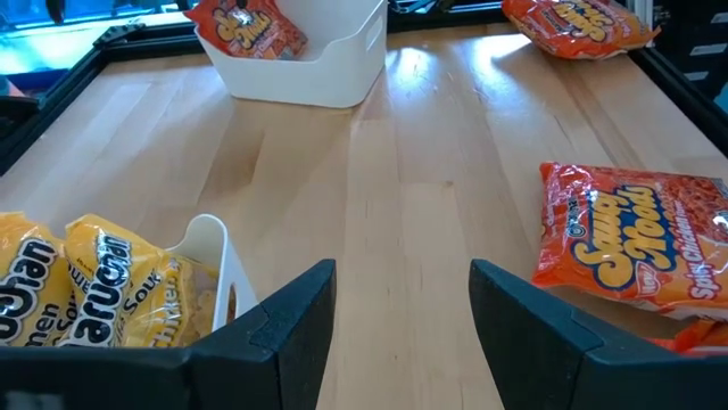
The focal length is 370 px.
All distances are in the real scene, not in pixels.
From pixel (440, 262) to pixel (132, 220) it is 27.6 centimeters.
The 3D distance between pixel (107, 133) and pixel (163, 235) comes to 20.4 centimeters.
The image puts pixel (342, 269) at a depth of 27.7 centimeters.
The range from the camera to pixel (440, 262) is 27.2 centimeters.
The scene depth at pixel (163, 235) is 31.7 centimeters.
